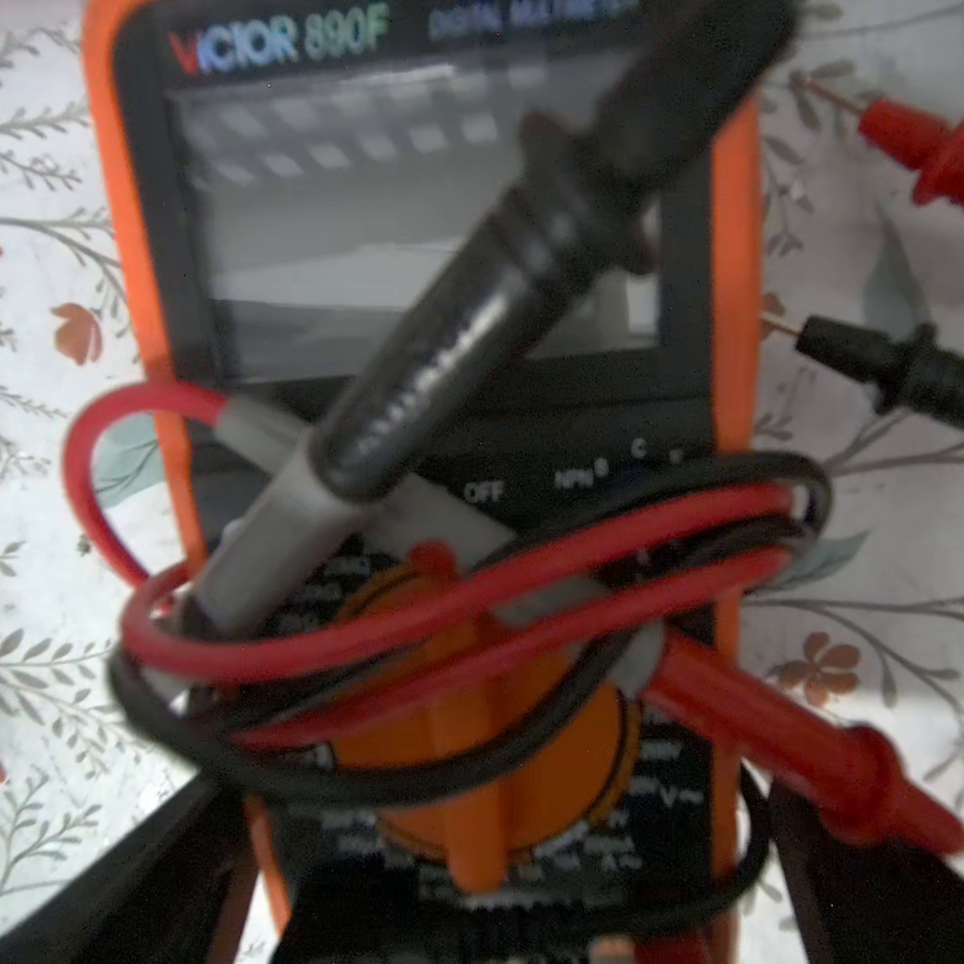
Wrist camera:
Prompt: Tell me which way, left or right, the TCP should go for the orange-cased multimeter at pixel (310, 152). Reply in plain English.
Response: To line up with the orange-cased multimeter at pixel (310, 152), the gripper must shift left.

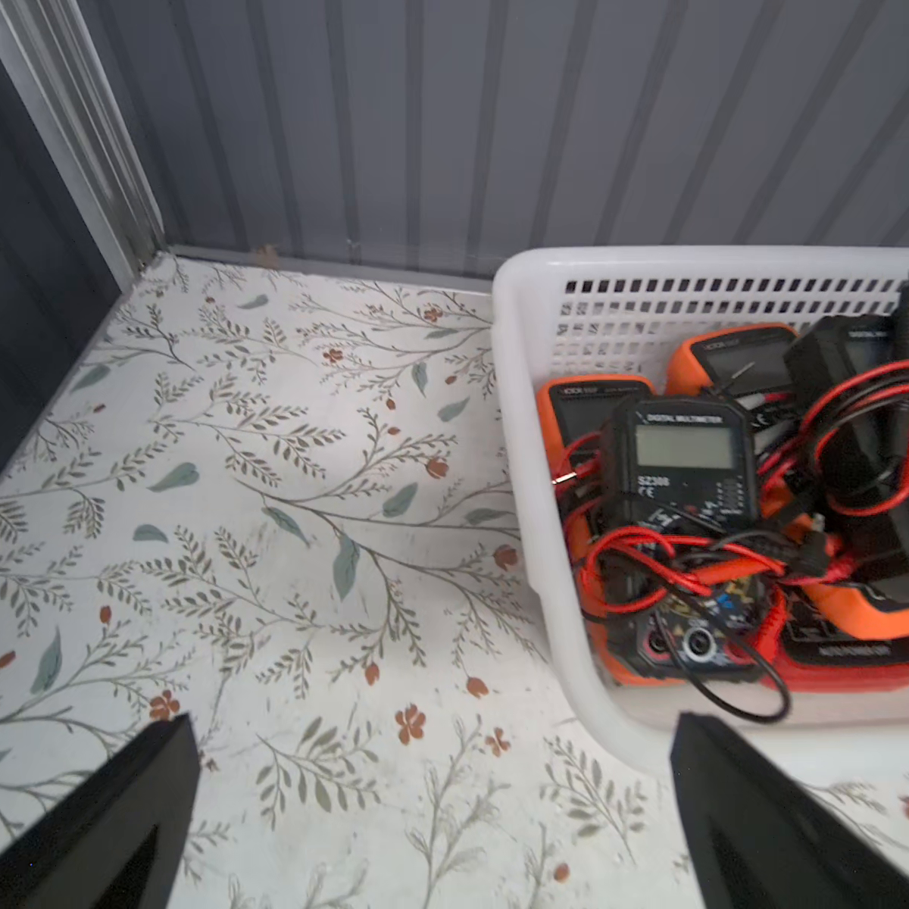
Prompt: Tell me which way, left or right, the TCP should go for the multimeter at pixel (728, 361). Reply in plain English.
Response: To line up with the multimeter at pixel (728, 361), the gripper must shift right.

